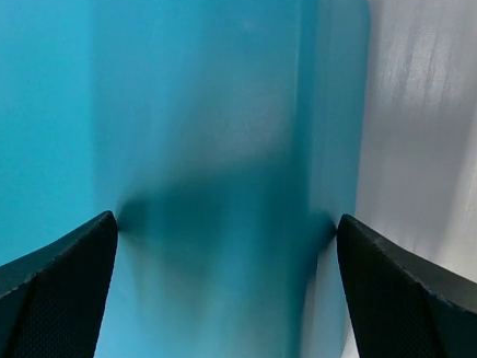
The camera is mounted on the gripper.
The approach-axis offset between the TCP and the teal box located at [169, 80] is 0.017 m.
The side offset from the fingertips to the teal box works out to 0.016 m left.
